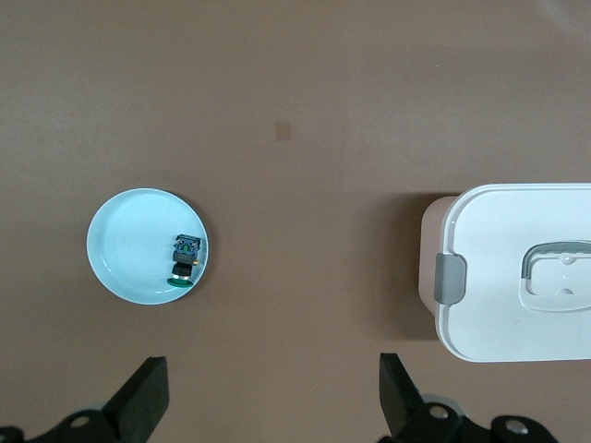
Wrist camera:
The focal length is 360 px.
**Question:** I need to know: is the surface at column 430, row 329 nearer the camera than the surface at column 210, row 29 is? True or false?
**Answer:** false

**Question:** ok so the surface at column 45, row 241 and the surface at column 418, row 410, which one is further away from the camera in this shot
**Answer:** the surface at column 45, row 241

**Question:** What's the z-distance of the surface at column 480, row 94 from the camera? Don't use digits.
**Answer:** twenty-two inches

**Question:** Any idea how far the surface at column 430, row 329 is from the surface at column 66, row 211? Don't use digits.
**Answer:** twenty-five inches

